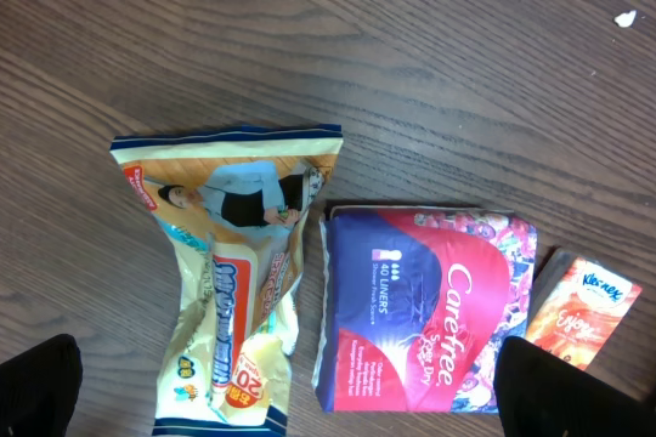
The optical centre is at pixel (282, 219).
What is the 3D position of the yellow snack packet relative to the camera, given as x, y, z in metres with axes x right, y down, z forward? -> (-0.026, 0.032, 0.209)
